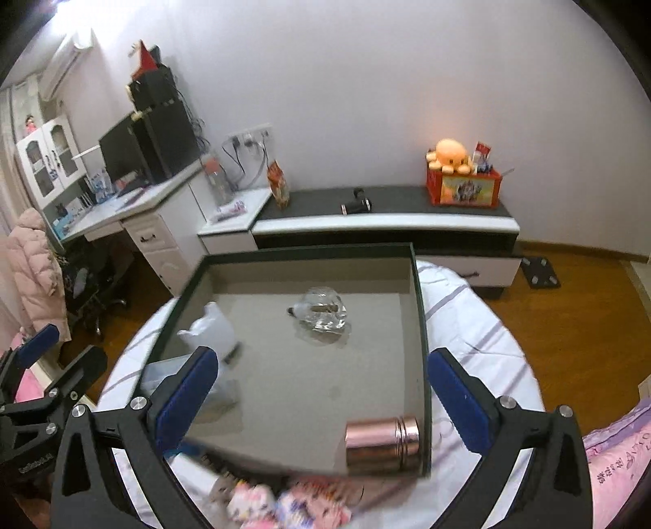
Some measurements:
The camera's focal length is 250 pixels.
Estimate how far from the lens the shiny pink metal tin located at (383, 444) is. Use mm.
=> 143 millimetres.
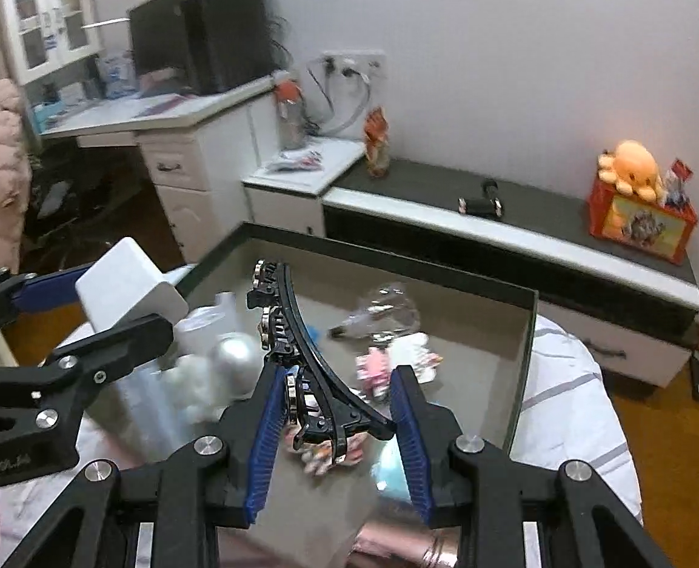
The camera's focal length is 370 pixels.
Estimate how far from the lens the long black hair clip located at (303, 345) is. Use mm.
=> 128 millimetres.
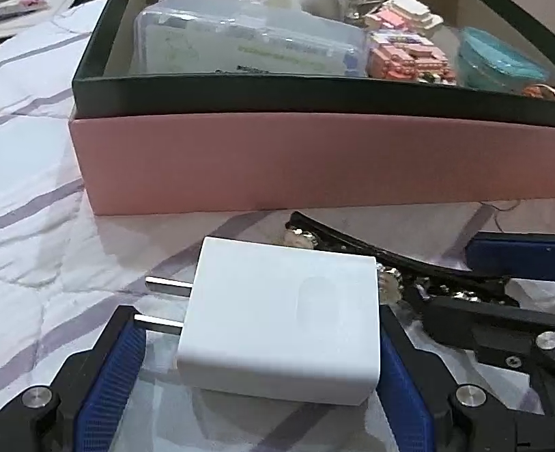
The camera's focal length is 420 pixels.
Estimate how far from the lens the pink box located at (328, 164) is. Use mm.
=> 150 millimetres.
